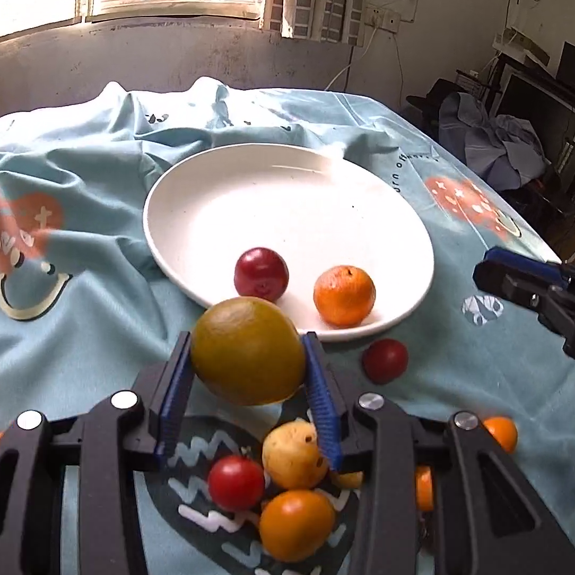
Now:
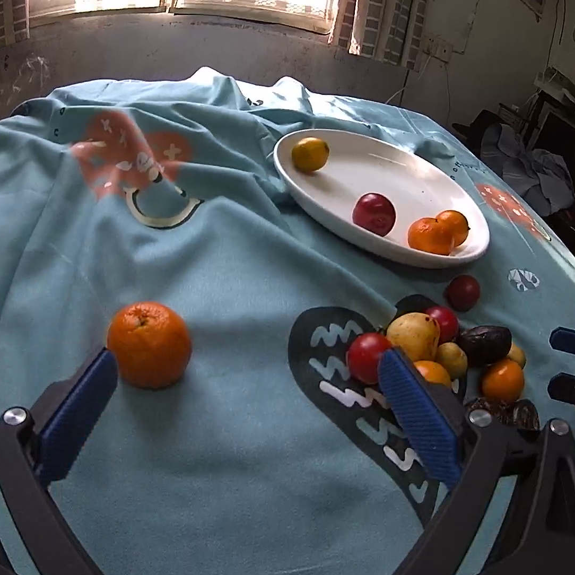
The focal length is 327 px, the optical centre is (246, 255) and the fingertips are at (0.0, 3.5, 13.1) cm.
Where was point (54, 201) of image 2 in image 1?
out of view
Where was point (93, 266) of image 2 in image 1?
out of view
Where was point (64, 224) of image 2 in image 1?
out of view
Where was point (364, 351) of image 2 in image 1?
[226, 479]
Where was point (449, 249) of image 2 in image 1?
[363, 313]
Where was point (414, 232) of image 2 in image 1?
[320, 289]
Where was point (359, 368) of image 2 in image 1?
[221, 496]
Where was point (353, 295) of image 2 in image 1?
[219, 403]
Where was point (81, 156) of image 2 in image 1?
out of view
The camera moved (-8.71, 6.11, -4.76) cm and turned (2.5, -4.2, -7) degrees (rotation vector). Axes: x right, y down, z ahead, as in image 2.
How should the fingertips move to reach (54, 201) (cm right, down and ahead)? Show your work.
In image 1: out of view, so can't triangulate
Depth by eye: about 22.9 cm
Right of the camera: about -15.6 cm
Down from the camera: about -4.4 cm
From the fingertips = (right, down, depth) - fingertips = (-15.6, -4.4, 22.9) - (0.0, 3.5, 13.1) = (-15.6, -7.9, 9.8) cm
Would closing now pinch that exact spot? no
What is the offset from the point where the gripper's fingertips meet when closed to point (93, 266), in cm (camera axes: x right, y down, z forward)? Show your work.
In image 1: out of view, so can't triangulate
Depth by eye: about 19.4 cm
Right of the camera: about -9.9 cm
Down from the camera: about 0.7 cm
From the fingertips = (right, down, depth) - fingertips = (-9.9, 0.7, 19.4) - (0.0, 3.5, 13.1) = (-9.9, -2.8, 6.3) cm
Would closing now pinch that exact spot? no
